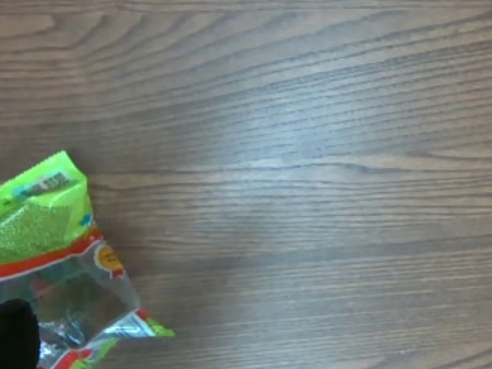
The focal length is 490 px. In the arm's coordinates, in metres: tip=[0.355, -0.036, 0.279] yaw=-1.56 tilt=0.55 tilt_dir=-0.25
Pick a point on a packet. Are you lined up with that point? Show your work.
Packet: pixel (23, 251)
Where the gripper would land: (227, 225)
Offset right in the picture: about -0.131 m
Offset up in the picture: about -0.014 m
Picture right, in the arm's axes = (cos(yaw), sin(yaw)) = (cos(-1.56), sin(-1.56)) = (0.011, -1.000)
Picture up, in the arm's axes = (-sin(yaw), cos(yaw)) = (1.000, 0.011)
Move = offset right * picture right + offset up * picture up = -0.131 * (0.011, -1.000) + (-0.014) * (1.000, 0.011) = (-0.015, 0.131) m
Target = tip + move = (0.355, -0.036) + (-0.015, 0.131) = (0.340, 0.095) m
Length of the move = sqrt((-0.015)^2 + 0.131^2) = 0.132 m
Lined up (within 0.02 m)? 0.132 >= 0.02, so no
